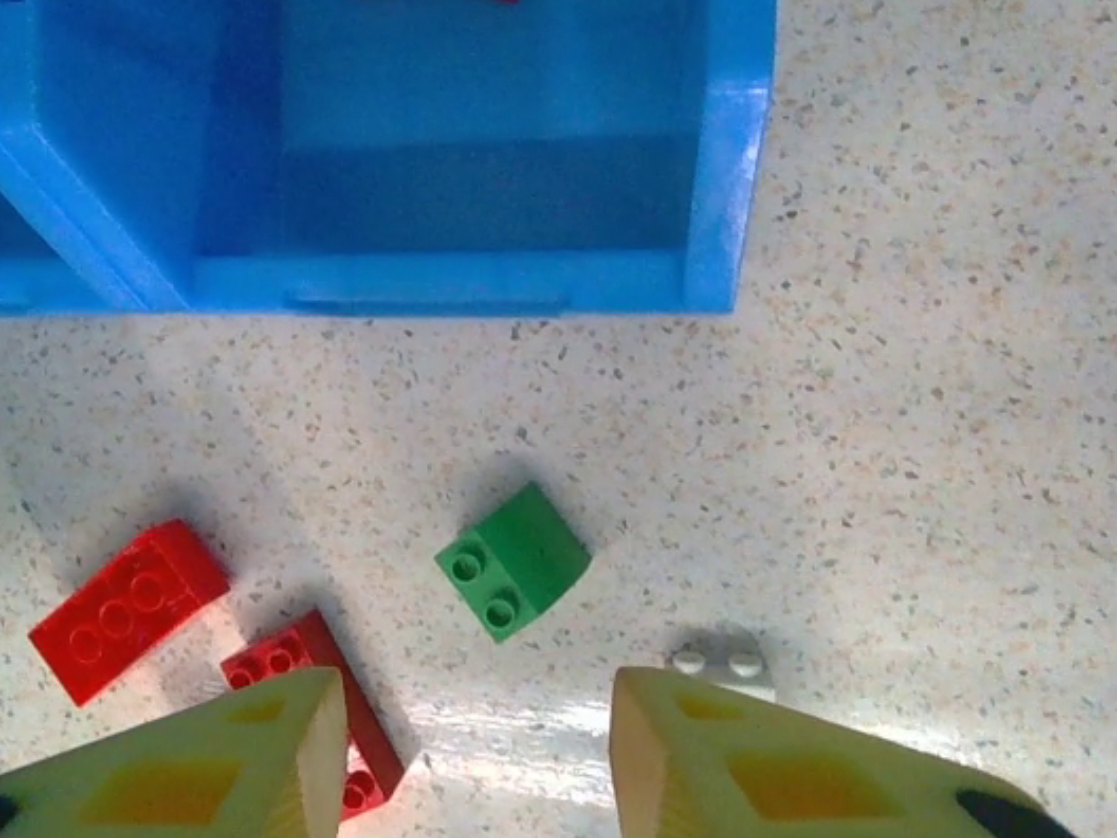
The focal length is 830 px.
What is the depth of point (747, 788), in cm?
7.0
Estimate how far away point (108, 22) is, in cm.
18.0
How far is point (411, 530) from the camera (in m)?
0.273
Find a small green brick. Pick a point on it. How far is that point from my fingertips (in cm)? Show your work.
Where the fingertips would meet: at (476, 709), depth ≈ 9.3 cm
Small green brick: at (515, 561), depth ≈ 23.8 cm
Forward = object depth - fingertip depth = 23.8 - 9.3 = 14.5 cm
Right of the fingertips ≈ 1.3 cm
Down from the fingertips ≈ 1.1 cm
Distance = √(forward² + right² + down²) = √(14.5² + 1.3² + 1.1²) = 14.6 cm
